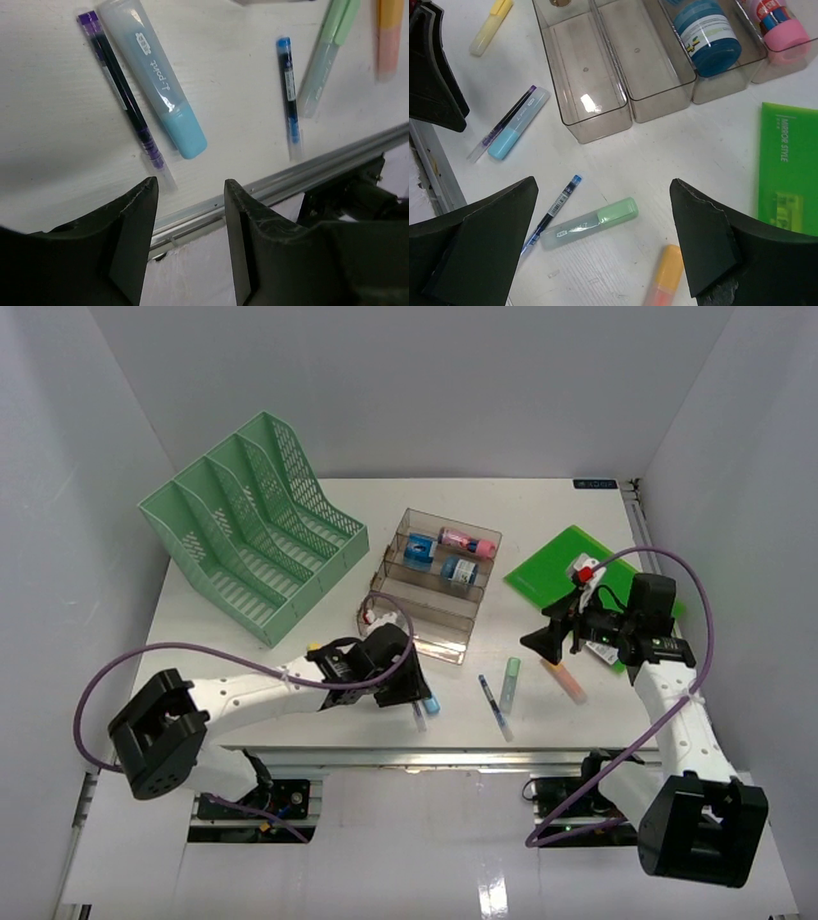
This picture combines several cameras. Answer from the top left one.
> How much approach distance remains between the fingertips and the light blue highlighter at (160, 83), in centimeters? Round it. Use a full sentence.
The forward distance from the fingertips along the tool axis to the light blue highlighter at (160, 83) is 6 centimeters.
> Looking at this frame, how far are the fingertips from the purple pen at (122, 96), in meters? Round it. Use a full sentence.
The gap from the gripper tips to the purple pen at (122, 96) is around 0.07 meters.
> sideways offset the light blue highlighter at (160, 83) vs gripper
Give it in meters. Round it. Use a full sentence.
Seen from the wrist camera, the light blue highlighter at (160, 83) is offset from the fingertips by 0.02 meters to the left.
